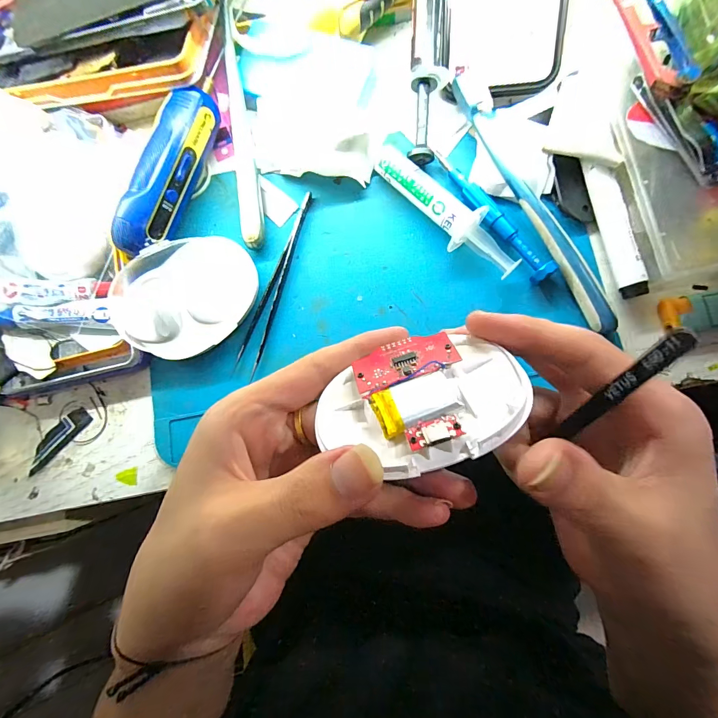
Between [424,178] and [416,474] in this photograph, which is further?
[424,178]

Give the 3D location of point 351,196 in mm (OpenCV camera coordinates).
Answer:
(-5, -111, 248)

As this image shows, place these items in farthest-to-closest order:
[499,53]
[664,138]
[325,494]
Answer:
[499,53] → [664,138] → [325,494]

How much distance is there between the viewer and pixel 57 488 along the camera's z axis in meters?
0.244

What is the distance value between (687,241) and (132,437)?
1.165ft

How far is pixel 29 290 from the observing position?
0.239 metres

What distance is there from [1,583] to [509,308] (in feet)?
2.549

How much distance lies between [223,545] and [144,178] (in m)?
0.218

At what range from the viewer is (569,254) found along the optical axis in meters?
0.216

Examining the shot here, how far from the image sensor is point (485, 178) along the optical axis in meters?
0.235

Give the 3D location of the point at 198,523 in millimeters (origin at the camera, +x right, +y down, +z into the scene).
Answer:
(-57, 59, 129)

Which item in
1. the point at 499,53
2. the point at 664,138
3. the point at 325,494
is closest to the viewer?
the point at 325,494

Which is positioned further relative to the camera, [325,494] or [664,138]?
[664,138]

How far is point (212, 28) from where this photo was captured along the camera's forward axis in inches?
9.25

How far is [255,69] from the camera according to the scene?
0.807ft

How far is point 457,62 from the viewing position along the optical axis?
237 mm

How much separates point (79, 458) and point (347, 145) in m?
0.272

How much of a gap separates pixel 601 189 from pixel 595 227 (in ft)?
0.071

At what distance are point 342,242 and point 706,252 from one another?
205 mm

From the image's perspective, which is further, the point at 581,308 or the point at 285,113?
the point at 285,113

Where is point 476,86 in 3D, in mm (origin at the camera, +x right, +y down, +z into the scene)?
(74, -171, 229)

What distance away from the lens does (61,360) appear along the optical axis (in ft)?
0.781

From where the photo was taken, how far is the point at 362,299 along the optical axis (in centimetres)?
23.8
